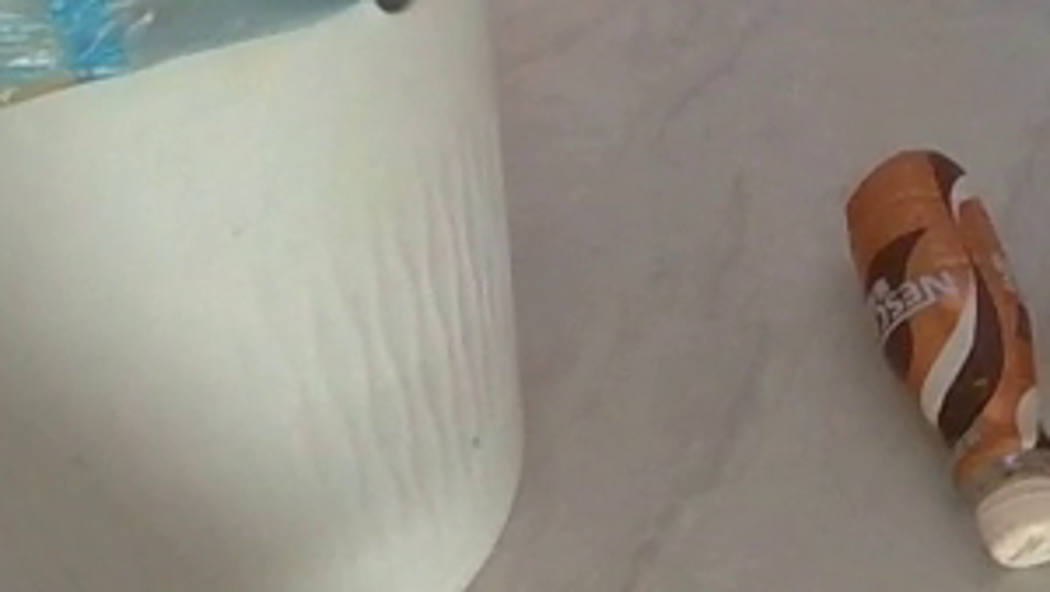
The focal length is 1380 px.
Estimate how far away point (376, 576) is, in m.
0.45
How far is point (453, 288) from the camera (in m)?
0.42
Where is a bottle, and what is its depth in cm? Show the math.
Location: (946, 299)
Edge pixels: (896, 155), (1033, 567)
Apparent span = √((1033 - 896)² + (567 - 155)²) = 434 px
Actual span ≈ 16.6 cm
Distance from the camera = focal length × actual span / apparent span = 1380 × 16.6 / 434 = 52.8 cm
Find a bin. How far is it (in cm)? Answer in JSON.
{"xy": [152, 334], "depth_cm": 33.5}
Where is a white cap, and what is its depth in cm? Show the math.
Location: (1030, 527)
Edge pixels: (1009, 482), (1049, 563)
Apparent span = √((1049 - 1009)² + (563 - 482)²) = 90 px
Actual span ≈ 3.1 cm
Distance from the camera = focal length × actual span / apparent span = 1380 × 3.1 / 90 = 47.5 cm
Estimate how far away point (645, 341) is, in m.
0.58
